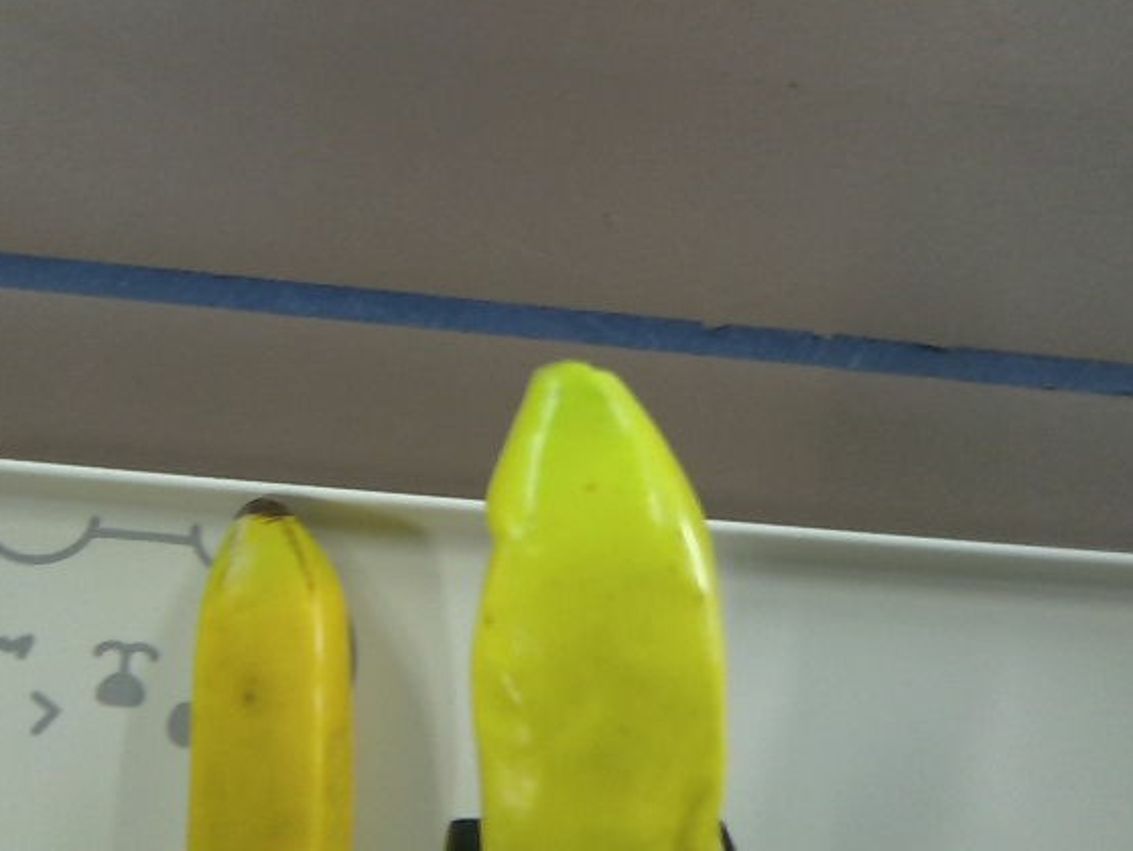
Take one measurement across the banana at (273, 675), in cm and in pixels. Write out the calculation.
Actual size ~ 3.4 cm
Edge pixels: (195, 675), (350, 675)
Size in pixels = 350 - 195 = 155 px
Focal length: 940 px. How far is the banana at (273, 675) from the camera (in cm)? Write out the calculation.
Depth = focal length * actual size / size in pixels = 940 * 3.4 / 155 = 20.6 cm
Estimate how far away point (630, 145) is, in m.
0.275
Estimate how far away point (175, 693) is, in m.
0.234
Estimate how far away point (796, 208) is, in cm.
27.3
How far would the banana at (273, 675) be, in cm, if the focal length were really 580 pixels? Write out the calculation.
Depth = focal length * actual size / size in pixels = 580 * 3.4 / 155 = 12.7 cm
